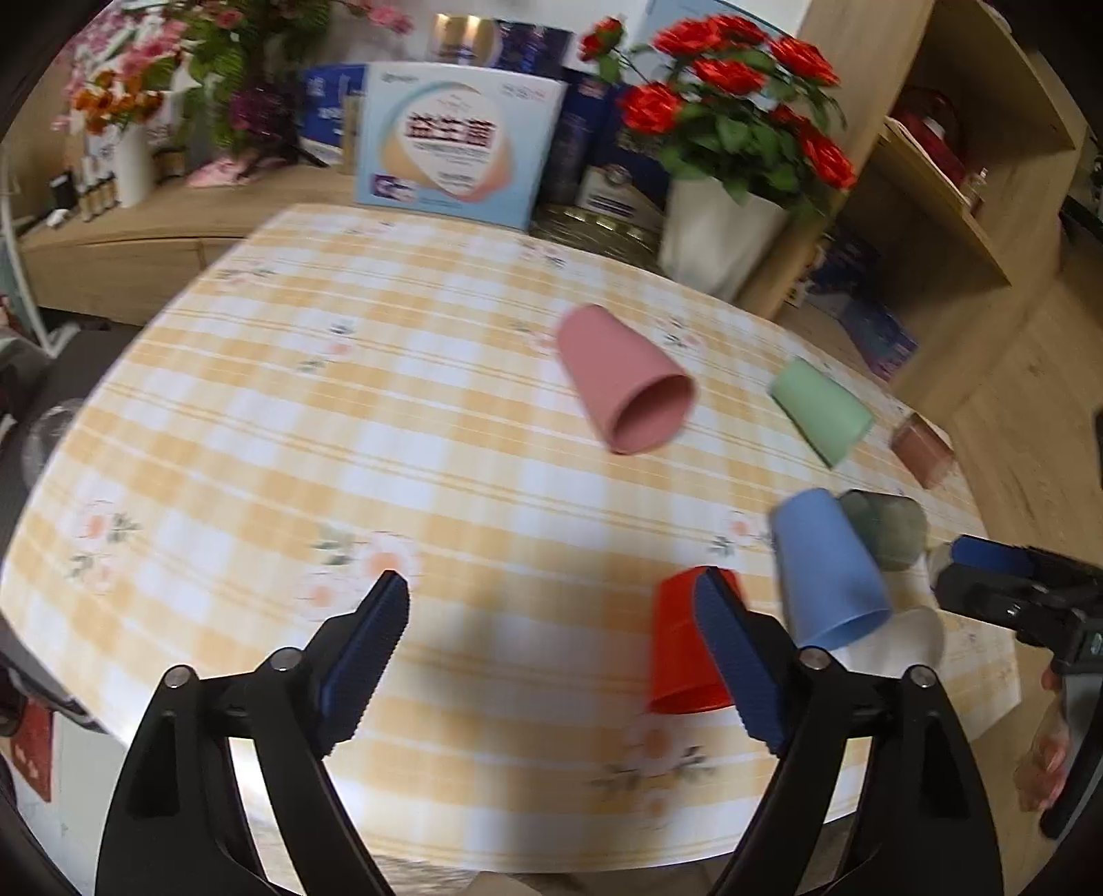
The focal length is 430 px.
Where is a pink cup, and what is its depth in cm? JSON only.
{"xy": [622, 374], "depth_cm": 25.7}
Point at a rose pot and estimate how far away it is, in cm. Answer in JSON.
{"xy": [714, 238], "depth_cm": 46.5}
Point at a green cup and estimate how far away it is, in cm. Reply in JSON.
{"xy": [825, 412], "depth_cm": 34.3}
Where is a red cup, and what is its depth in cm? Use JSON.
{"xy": [687, 682], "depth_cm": 16.1}
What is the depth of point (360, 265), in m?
0.365
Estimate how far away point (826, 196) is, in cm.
35.7
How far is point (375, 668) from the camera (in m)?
0.080
